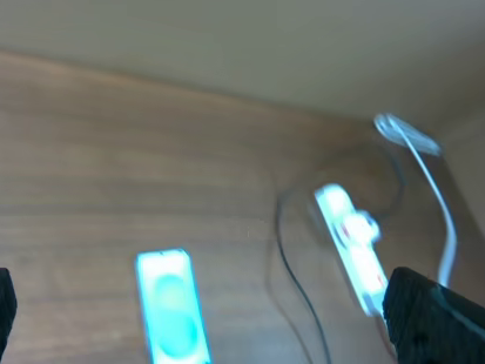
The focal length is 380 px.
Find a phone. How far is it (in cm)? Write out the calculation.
Location: (174, 327)
Endpoints: (142, 313), (199, 304)
Size in the image = sqrt((199 - 142)^2 + (313 - 304)^2) = 58 px
Real size ≈ 7.1 cm
Distance = focal length * real size / size in the image = 380 * 7.1 / 58 = 46.5 cm
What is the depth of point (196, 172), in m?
0.574
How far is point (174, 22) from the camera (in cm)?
53.5
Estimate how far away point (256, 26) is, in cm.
56.5
